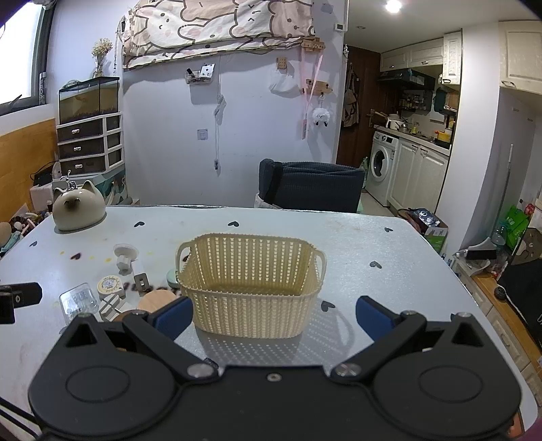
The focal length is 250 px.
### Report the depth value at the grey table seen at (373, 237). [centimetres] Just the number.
62.2

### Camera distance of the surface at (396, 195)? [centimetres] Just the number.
252.9

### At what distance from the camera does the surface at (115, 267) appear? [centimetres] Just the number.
44.7

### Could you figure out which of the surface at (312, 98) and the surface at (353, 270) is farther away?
surface at (312, 98)

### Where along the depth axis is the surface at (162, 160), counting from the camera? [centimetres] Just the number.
121.9

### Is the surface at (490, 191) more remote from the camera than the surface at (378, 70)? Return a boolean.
False

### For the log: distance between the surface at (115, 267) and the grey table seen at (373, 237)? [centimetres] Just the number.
61.5

